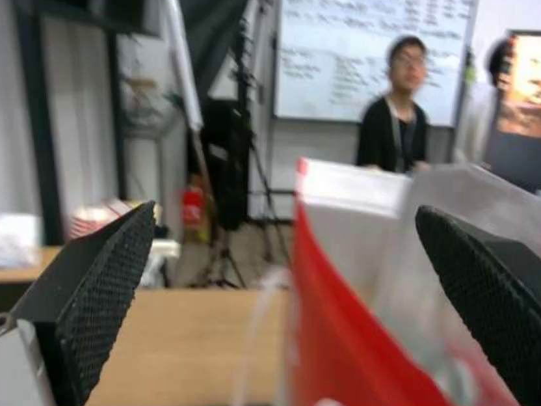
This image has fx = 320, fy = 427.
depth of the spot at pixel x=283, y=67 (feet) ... 7.7
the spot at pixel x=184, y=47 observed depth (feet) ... 3.4
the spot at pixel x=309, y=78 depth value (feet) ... 7.8
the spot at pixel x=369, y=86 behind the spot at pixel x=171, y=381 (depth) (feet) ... 6.5
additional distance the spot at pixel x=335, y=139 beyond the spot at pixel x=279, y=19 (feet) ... 1.6
